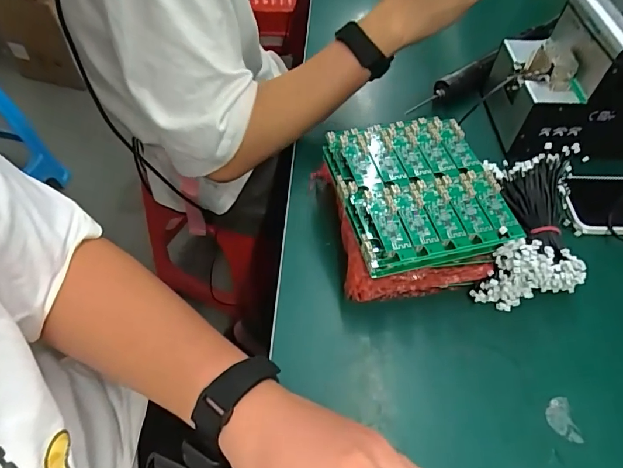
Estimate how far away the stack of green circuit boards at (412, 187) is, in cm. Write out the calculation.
Opposite edges: (395, 121), (452, 265)
Actual size ≈ 14.1 cm
Apparent size = √((452 − 395)² + (265 − 121)²) = 155 px
Focal length ≈ 430 px
Distance from the camera = focal length × actual size / apparent size = 430 × 14.1 / 155 = 39.1 cm
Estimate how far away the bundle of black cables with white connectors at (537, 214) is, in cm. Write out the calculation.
Opposite edges: (505, 160), (505, 311)
Actual size ≈ 14.6 cm
Apparent size = 311 − 160 = 151 px
Distance from the camera = focal length × actual size / apparent size = 430 × 14.6 / 151 = 41.6 cm
